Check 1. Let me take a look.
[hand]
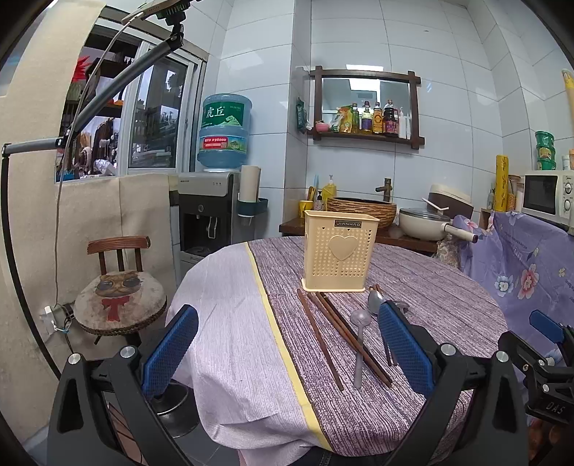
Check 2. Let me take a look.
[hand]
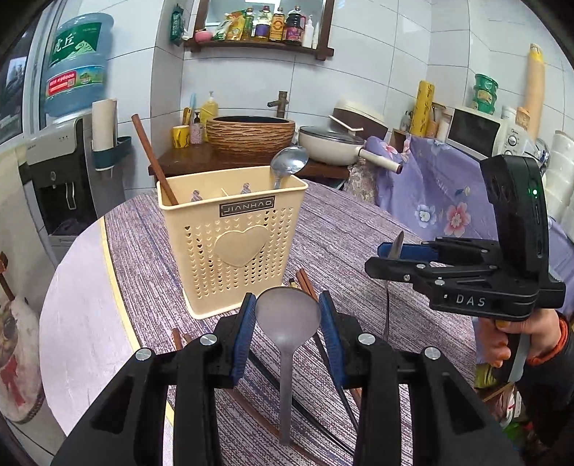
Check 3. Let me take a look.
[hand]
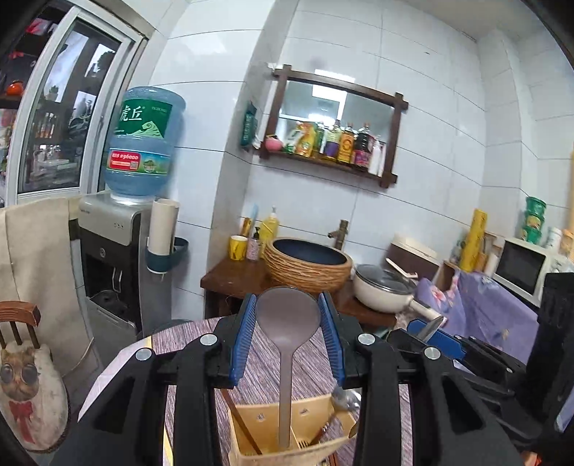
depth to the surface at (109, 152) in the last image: 21.3 inches.
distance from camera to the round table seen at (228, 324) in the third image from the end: 12.1 inches.
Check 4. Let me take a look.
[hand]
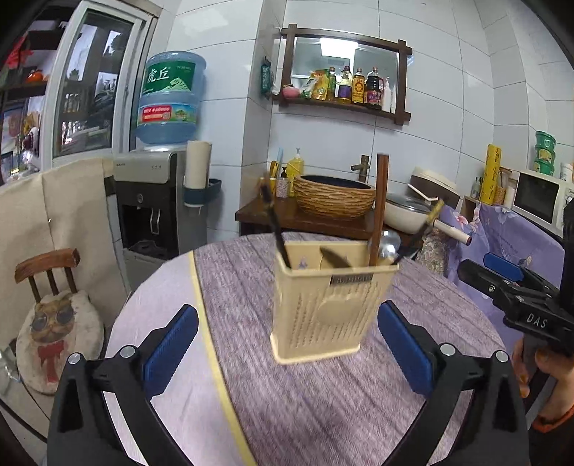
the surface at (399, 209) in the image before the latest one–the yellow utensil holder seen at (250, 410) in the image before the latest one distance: 47.2 inches.
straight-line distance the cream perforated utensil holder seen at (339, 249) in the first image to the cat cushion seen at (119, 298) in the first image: 23.4 inches.
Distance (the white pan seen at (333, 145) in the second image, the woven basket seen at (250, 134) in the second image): 12.1 inches.
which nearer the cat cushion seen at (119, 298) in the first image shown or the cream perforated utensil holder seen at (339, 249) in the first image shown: The cream perforated utensil holder.
